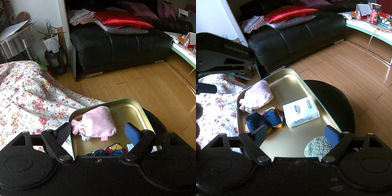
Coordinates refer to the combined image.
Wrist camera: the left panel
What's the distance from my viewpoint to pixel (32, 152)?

5.6 cm

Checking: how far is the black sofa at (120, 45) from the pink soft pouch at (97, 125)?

70.1 cm

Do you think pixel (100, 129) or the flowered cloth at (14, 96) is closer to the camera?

pixel (100, 129)

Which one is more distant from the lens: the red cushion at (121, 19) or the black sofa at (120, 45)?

the black sofa

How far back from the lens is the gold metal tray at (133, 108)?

31.4 cm

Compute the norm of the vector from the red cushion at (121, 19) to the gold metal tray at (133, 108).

66.6 cm

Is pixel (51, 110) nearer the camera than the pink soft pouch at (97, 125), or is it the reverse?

the pink soft pouch at (97, 125)

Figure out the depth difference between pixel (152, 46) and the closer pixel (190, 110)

16.0 cm

